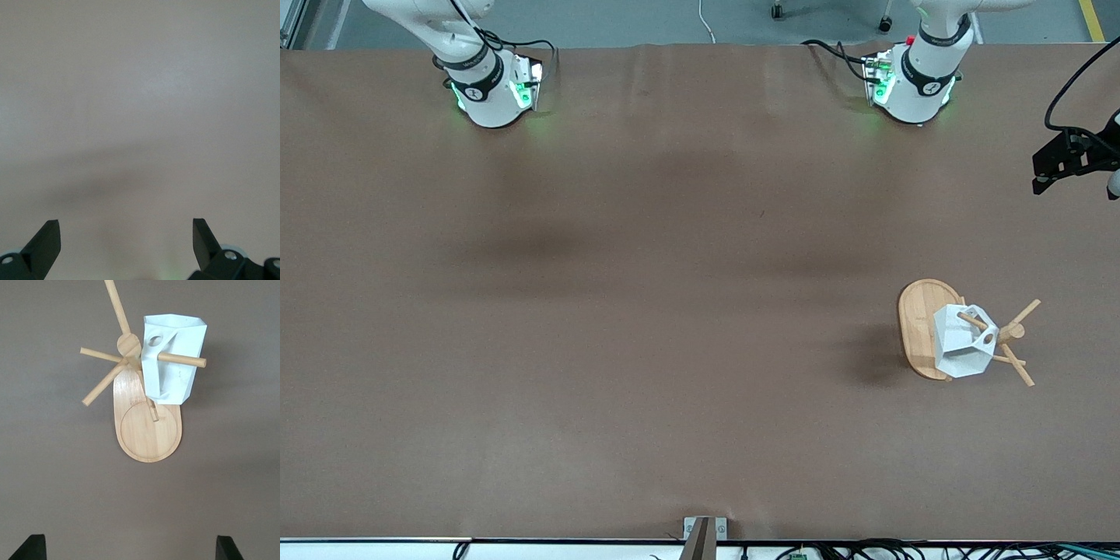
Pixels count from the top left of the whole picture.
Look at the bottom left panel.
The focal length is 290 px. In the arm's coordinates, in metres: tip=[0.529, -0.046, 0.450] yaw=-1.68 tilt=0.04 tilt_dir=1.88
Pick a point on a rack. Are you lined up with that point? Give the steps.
Rack: at (146, 430)
Going straight down, the gripper lands at: (153, 451)
Offset right in the image ≈ -0.012 m
Offset up in the image ≈ 0.044 m
Image right, in the arm's axes = (cos(yaw), sin(yaw)) = (cos(-1.68), sin(-1.68)) = (-0.109, -0.994)
Image up, in the arm's axes = (-sin(yaw), cos(yaw)) = (0.994, -0.109)
Move = offset right * image right + offset up * image up = -0.012 * (-0.109, -0.994) + 0.044 * (0.994, -0.109) = (0.045, 0.007) m
Goal = tip + move = (0.529, -0.046) + (0.045, 0.007) = (0.574, -0.039) m
Length of the move = sqrt(0.045^2 + 0.007^2) = 0.046 m
Lined up (within 0.02 m)? 0.046 >= 0.02, so no
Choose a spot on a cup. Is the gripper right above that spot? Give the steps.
Cup: at (178, 337)
Going straight down, the gripper lands at: (153, 451)
Offset right in the image ≈ 0.040 m
Offset up in the image ≈ 0.167 m
Image right, in the arm's axes = (cos(yaw), sin(yaw)) = (cos(-1.68), sin(-1.68)) = (-0.109, -0.994)
Image up, in the arm's axes = (-sin(yaw), cos(yaw)) = (0.994, -0.109)
Move = offset right * image right + offset up * image up = 0.040 * (-0.109, -0.994) + 0.167 * (0.994, -0.109) = (0.162, -0.058) m
Goal = tip + move = (0.529, -0.046) + (0.162, -0.058) = (0.691, -0.104) m
Length of the move = sqrt(0.162^2 + (-0.058)^2) = 0.172 m
Lined up (within 0.02 m)? 0.172 >= 0.02, so no
